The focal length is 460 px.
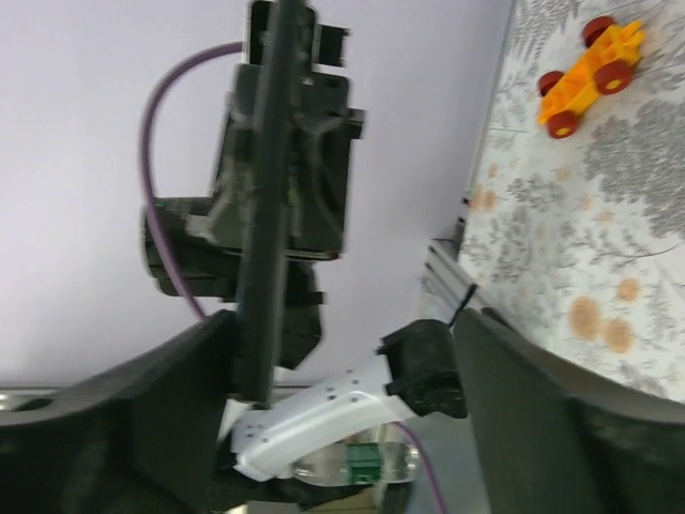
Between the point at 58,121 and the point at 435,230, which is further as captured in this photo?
the point at 435,230

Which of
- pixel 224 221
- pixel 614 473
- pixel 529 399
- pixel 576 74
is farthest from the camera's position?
pixel 576 74

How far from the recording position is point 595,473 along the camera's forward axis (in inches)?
2.54

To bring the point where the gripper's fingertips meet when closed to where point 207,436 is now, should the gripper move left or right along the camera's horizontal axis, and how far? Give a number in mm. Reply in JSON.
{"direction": "left", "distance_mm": 36}

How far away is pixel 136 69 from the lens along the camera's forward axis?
23.50 inches

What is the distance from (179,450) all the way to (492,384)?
7.3 cm

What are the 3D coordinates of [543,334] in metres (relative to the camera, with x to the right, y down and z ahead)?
(0.206, 0.080, 0.469)

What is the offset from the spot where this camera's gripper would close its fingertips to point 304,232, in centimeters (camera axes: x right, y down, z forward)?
(-1.8, -3.1, 6.2)

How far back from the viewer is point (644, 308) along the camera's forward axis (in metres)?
0.350

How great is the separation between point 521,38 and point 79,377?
0.813 metres

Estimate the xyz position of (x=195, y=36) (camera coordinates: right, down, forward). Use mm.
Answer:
(-188, -281, 594)

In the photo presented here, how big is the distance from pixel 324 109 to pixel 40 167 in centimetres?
55.8

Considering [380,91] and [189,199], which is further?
[380,91]

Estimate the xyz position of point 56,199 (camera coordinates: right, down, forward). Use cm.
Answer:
(-39.5, -7.9, 64.1)

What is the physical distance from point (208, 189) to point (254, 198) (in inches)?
22.15

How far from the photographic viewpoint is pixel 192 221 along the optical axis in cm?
23.7

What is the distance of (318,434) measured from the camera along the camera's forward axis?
1.537 ft

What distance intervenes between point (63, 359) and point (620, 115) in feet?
2.677

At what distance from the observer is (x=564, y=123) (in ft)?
1.386

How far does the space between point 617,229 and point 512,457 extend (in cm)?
34.9

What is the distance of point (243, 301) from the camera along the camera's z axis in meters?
0.128

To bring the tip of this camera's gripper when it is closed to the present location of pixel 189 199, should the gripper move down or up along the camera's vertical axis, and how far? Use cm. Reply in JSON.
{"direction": "up", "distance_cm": 5.9}

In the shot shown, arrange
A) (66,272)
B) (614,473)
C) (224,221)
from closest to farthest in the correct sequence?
(614,473) → (224,221) → (66,272)

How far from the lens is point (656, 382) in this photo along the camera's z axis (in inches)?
13.17

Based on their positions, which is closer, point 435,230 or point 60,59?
point 60,59

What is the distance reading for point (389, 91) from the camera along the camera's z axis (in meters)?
0.662

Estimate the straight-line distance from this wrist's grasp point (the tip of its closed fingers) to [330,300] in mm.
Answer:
632
